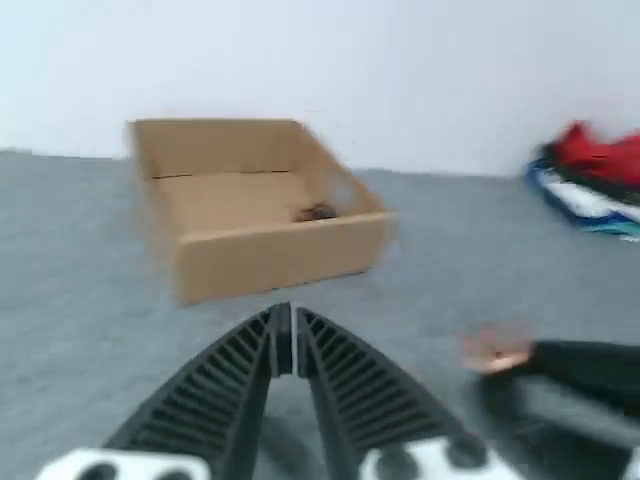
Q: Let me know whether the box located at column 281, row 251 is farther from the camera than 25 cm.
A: yes
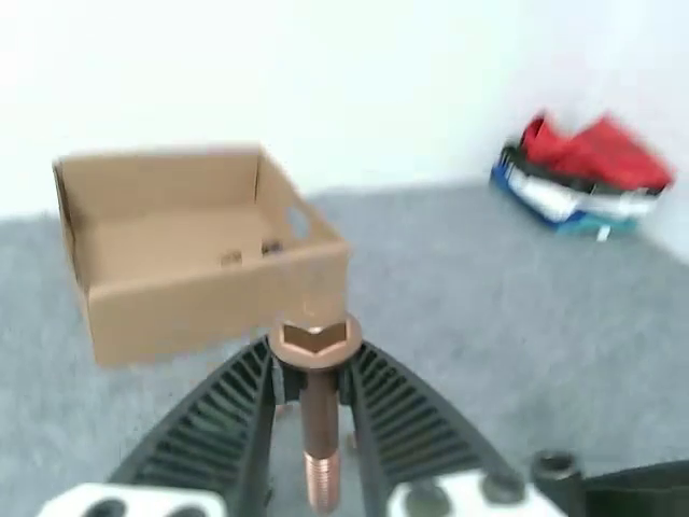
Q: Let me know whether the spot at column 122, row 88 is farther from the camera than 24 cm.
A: yes
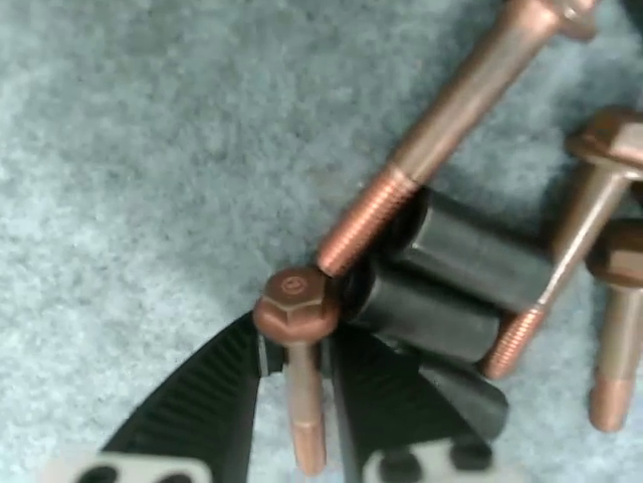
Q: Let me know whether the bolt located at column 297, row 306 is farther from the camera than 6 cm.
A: yes
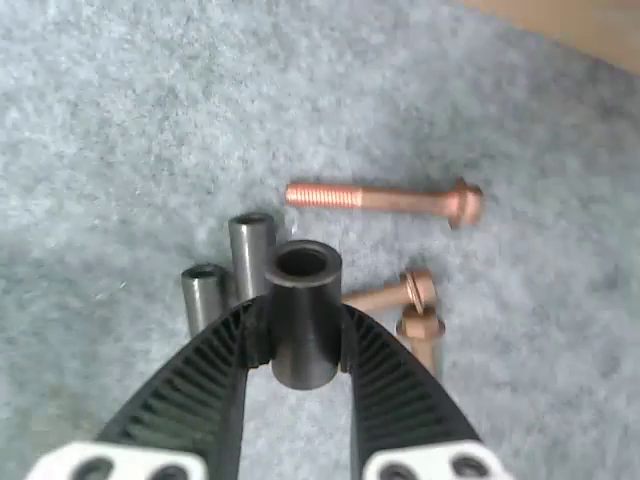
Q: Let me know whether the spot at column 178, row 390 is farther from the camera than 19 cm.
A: no
